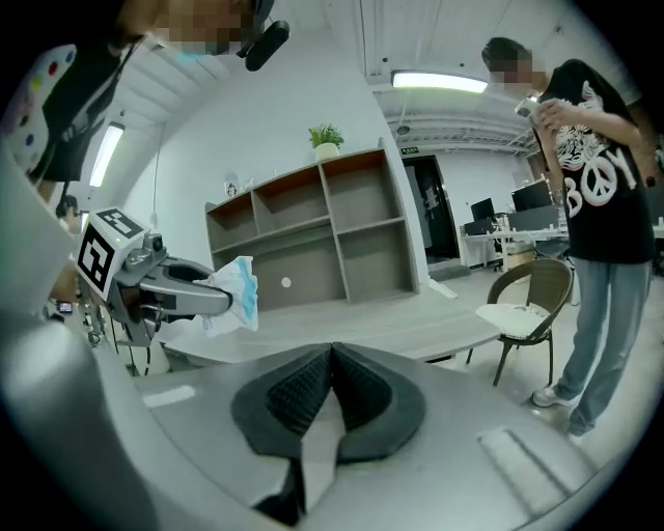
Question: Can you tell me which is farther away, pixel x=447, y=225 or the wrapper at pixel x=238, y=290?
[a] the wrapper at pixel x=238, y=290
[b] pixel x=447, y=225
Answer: b

